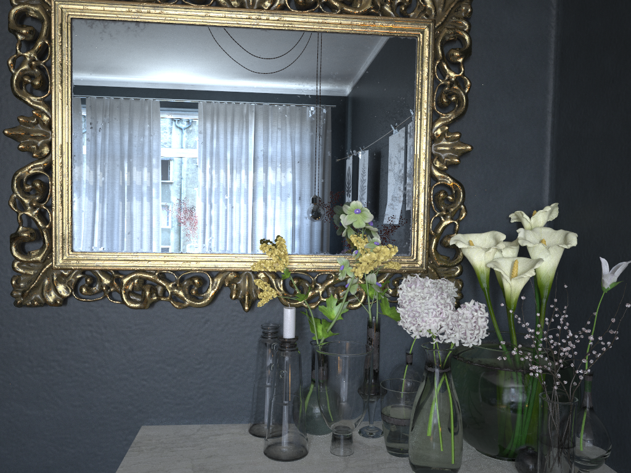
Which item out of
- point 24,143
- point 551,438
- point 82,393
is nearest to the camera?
point 551,438

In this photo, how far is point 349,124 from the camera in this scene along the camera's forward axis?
1.29 m

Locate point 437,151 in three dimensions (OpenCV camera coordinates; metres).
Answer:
(0.29, -0.22, 1.31)

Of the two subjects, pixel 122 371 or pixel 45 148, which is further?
pixel 122 371

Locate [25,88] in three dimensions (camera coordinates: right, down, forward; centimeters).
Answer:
(-64, -34, 120)

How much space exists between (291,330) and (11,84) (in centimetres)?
81

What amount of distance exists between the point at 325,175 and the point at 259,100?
23cm

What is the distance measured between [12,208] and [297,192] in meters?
0.63

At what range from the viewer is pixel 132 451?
116 cm

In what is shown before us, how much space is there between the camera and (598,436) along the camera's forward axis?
1.00 meters

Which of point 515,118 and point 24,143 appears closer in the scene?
point 24,143

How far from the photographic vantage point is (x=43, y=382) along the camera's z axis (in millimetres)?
1268

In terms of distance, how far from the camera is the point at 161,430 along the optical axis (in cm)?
127

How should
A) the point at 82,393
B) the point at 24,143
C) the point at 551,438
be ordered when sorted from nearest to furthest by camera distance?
the point at 551,438 → the point at 24,143 → the point at 82,393

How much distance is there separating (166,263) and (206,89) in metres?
0.41

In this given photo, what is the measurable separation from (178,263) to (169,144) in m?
0.27

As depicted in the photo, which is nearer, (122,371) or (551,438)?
(551,438)

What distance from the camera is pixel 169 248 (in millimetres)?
1262

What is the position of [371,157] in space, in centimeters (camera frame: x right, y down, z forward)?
(13, -21, 130)

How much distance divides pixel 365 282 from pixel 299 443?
0.39m

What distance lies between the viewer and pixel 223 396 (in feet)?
4.31

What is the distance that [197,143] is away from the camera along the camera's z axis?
126 cm

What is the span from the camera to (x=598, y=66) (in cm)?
118
